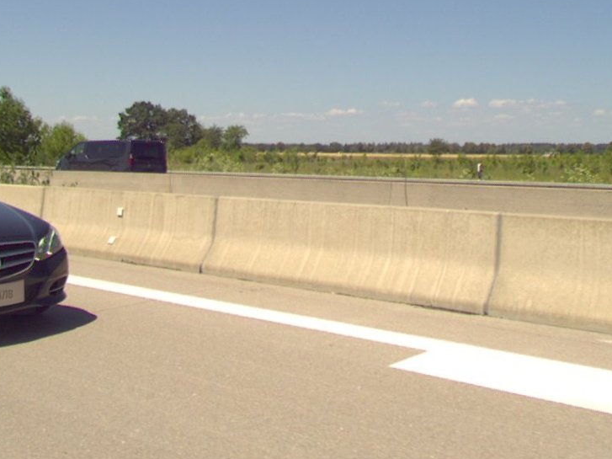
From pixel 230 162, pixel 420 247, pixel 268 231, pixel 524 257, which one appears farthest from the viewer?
pixel 230 162

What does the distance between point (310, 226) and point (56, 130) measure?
48.9 meters

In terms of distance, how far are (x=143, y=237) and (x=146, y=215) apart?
263 mm

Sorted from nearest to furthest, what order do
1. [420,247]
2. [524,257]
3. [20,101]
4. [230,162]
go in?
[524,257]
[420,247]
[230,162]
[20,101]

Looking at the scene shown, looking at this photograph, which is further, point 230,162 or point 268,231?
point 230,162

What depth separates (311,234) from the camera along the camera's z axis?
334 inches

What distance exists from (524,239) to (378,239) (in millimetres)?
1433

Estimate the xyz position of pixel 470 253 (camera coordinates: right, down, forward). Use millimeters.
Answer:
(1427, 197, 7366)

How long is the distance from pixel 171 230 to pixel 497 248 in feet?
13.6

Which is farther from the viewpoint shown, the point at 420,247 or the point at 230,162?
the point at 230,162

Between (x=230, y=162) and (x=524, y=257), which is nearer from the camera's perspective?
(x=524, y=257)

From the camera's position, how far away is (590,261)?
6669 mm

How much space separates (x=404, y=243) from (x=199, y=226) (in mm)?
2724

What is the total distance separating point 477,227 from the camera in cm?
727

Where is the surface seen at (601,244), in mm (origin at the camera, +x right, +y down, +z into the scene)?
(2287, 104, 6588)

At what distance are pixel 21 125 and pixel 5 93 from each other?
7.80ft

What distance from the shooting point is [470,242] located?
7.35 m

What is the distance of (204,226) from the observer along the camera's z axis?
949 centimetres

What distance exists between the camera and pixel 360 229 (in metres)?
8.11

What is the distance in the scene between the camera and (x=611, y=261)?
21.4 ft

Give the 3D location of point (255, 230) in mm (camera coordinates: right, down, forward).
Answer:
(-542, 2, 8979)

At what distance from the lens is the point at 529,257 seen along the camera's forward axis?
696 centimetres

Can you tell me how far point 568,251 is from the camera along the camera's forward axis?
22.2 ft
